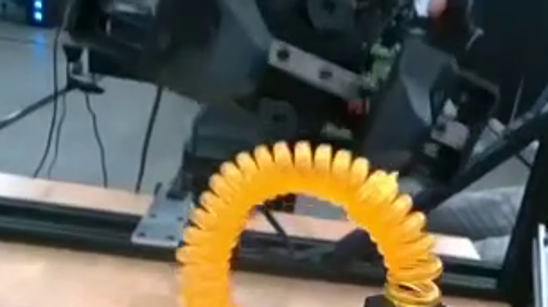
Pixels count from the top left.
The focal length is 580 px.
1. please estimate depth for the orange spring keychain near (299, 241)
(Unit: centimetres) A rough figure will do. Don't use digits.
Seventy centimetres.
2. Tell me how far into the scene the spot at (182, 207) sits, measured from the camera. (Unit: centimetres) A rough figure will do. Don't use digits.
Seventy-three centimetres.
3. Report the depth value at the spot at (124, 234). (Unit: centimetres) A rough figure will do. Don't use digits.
Sixty-seven centimetres.
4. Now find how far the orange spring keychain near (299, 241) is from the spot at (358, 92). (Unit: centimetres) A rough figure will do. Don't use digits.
Forty-six centimetres.
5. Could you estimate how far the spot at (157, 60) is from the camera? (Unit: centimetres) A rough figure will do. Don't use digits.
Twenty-four centimetres.
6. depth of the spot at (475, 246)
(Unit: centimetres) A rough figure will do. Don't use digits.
Seventy-nine centimetres.
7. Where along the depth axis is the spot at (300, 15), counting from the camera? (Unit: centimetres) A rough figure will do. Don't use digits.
Twenty-six centimetres.
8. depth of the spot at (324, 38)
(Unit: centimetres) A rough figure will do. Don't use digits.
Twenty-six centimetres.
